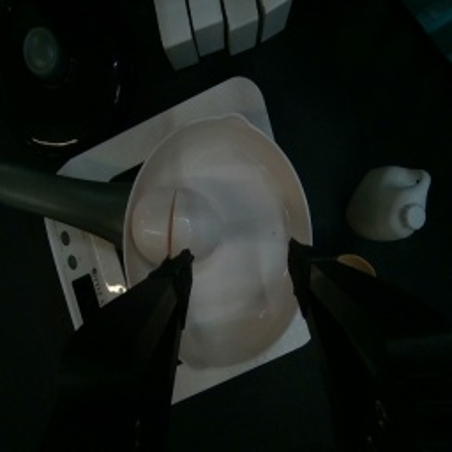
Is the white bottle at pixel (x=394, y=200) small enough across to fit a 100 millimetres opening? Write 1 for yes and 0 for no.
1

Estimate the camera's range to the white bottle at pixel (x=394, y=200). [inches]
It's about 7.0 inches away.

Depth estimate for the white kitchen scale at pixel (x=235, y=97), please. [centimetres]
I'd estimate 21.0 centimetres.

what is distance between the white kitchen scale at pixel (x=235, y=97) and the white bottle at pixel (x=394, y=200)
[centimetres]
Estimated: 12.2 centimetres.

